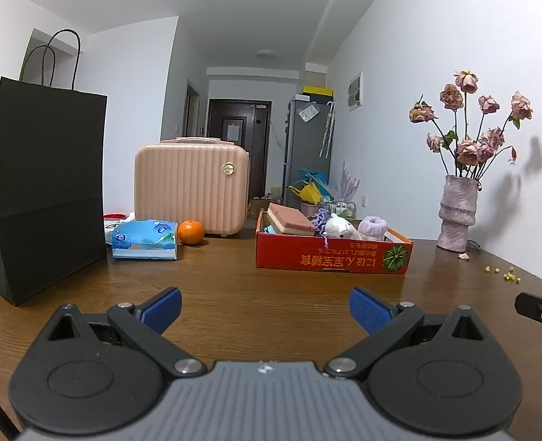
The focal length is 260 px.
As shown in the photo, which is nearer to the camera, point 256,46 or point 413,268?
point 413,268

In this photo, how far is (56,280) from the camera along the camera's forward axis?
32.4cm

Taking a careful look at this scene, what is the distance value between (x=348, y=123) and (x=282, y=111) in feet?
8.04

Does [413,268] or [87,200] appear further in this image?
[413,268]

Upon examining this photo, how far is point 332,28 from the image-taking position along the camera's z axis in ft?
7.64

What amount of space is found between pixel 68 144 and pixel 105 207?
287.2 centimetres

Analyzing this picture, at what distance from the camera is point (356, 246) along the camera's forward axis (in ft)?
1.60

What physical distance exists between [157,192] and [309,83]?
12.040 ft

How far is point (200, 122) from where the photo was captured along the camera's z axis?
13.817 ft

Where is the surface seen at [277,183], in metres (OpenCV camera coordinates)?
(0.117, -0.690, 4.970)

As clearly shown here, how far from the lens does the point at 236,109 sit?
462.7 centimetres

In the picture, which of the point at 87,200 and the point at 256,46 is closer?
the point at 87,200

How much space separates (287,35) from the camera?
9.249 feet

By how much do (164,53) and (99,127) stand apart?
2.74m

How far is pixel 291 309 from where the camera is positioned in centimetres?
36.0

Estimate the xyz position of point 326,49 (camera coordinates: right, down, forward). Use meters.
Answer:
(0.744, -2.262, 2.921)

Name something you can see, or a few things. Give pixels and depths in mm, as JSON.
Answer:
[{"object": "pink sponge block", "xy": [290, 219], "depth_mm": 510}, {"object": "tissue pack", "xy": [144, 239], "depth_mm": 464}, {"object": "red box", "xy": [333, 257], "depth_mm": 494}, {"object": "lilac scrunchie", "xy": [372, 227], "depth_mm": 518}, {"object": "white plush", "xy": [340, 227], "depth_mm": 479}]

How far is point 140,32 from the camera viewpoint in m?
2.26
